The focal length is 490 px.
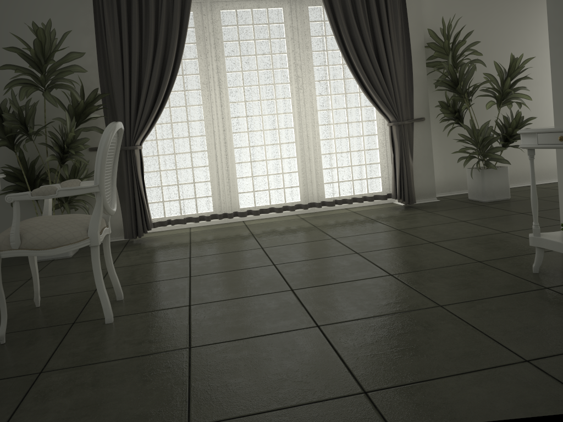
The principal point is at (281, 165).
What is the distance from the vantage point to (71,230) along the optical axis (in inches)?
98.2

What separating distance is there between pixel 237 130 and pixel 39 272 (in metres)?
2.26

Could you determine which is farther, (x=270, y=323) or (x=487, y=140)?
(x=487, y=140)

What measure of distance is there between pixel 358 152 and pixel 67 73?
2.98 m

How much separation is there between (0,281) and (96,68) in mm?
2977

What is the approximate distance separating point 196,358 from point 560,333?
1479mm

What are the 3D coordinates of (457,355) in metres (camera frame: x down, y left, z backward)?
(0.72, -0.66, -1.84)

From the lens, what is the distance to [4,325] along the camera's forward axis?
2.39 m

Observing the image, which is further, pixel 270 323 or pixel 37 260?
pixel 37 260

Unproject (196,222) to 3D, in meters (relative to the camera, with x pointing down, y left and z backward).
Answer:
(0.59, 0.88, -5.02)

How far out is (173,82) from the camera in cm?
479

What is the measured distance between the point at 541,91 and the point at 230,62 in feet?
13.1

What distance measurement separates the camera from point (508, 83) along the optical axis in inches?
206

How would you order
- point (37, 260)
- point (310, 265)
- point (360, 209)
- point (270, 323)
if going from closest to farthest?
point (270, 323)
point (310, 265)
point (37, 260)
point (360, 209)

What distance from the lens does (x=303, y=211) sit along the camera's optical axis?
5582 mm

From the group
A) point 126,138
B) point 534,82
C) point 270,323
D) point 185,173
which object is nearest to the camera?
point 270,323

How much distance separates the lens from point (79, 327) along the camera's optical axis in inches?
99.5

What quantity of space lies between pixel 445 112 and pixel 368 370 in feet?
13.7

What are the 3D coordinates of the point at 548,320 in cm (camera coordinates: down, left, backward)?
(66, -114, -207)

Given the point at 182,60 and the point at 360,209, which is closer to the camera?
the point at 182,60

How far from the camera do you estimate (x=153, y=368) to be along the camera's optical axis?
1.97 metres

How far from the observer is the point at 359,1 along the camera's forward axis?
16.7ft

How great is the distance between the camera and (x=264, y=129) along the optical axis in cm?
519
